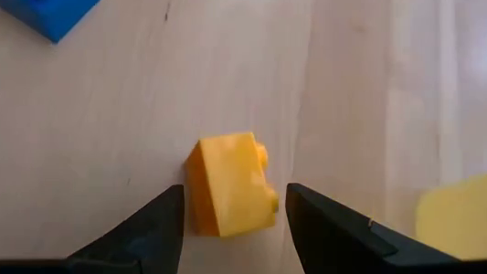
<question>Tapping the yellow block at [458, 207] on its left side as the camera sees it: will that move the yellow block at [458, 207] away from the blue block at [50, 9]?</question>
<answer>Yes.</answer>
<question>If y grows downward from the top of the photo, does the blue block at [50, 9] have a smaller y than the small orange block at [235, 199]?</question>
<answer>Yes.</answer>
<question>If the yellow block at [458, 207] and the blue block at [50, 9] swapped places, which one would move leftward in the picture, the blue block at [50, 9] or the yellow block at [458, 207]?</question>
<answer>The yellow block.</answer>
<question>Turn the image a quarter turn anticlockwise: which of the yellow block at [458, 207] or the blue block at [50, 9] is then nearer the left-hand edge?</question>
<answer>The blue block.</answer>
